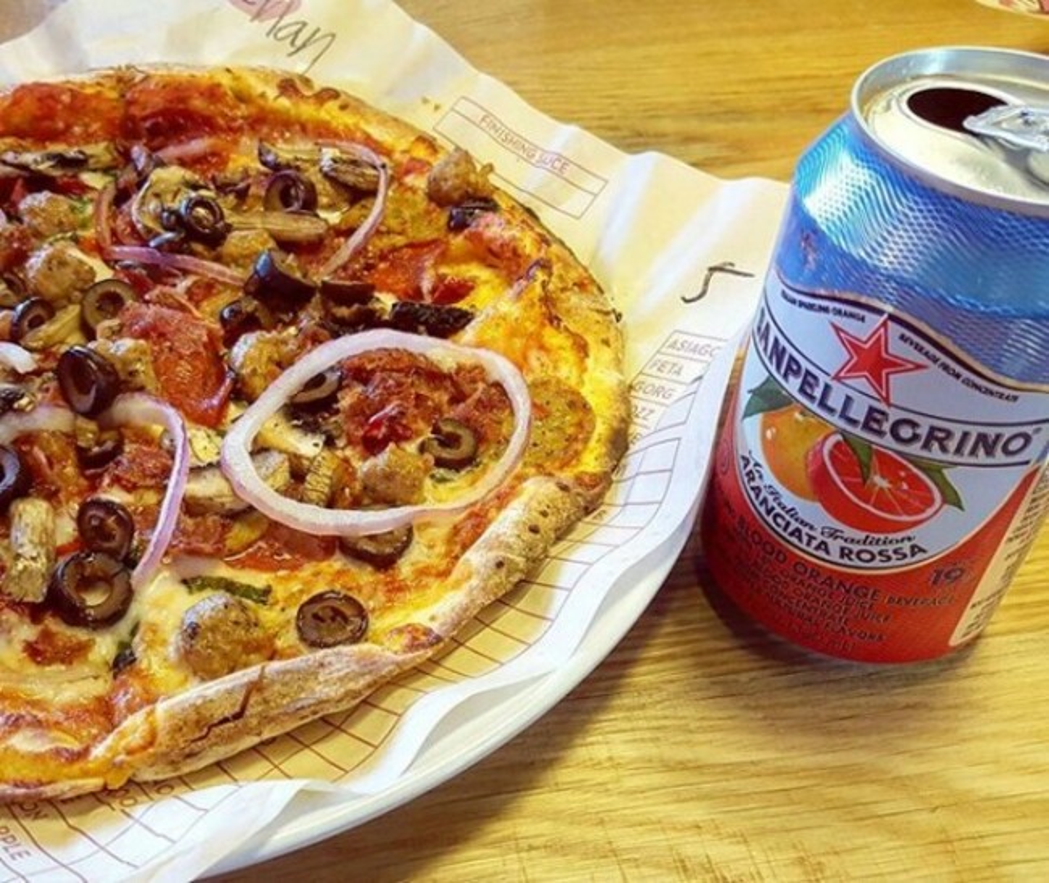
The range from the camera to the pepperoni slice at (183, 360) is 54.6 cm.
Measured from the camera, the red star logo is 42.0 cm away.
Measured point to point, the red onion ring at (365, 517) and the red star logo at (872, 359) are 14.2 cm apart.
